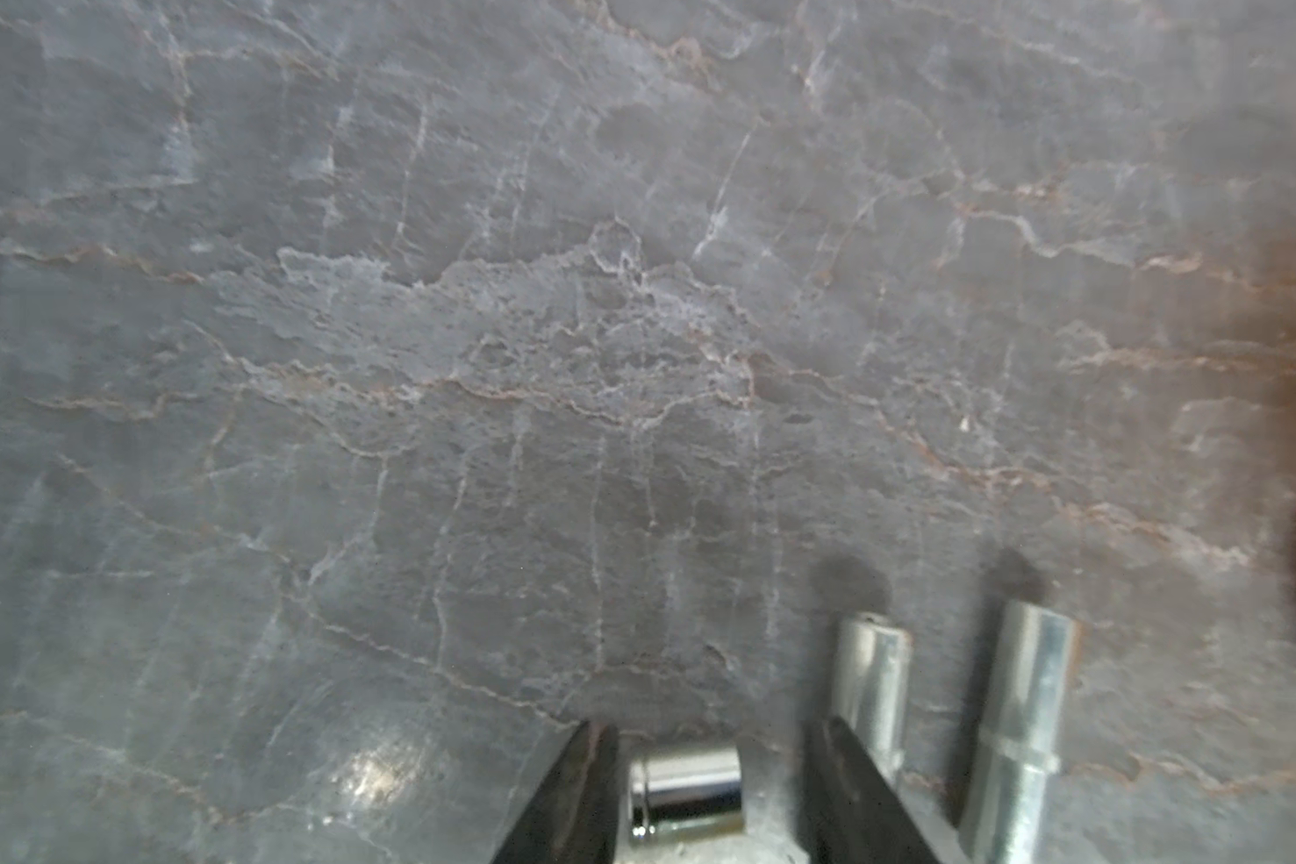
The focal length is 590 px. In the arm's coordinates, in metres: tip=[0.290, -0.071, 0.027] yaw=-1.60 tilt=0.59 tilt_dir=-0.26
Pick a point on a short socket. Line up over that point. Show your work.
Short socket: at (685, 789)
Where the gripper would land: (691, 690)
Offset right in the picture ≈ -0.003 m
Offset up in the picture ≈ -0.014 m
Picture right, in the arm's axes = (cos(yaw), sin(yaw)) = (cos(-1.60), sin(-1.60)) = (-0.029, -1.000)
Picture up, in the arm's axes = (-sin(yaw), cos(yaw)) = (1.000, -0.029)
Move = offset right × picture right + offset up × picture up = -0.003 × (-0.029, -1.000) + (-0.014) × (1.000, -0.029) = (-0.014, 0.003) m
Target = tip + move = (0.290, -0.071) + (-0.014, 0.003) = (0.276, -0.068) m
Distance to move = √((-0.014)² + 0.003²) = 0.014 m
Lined up to begin with (within 0.02 m)? 0.014 < 0.02, so yes
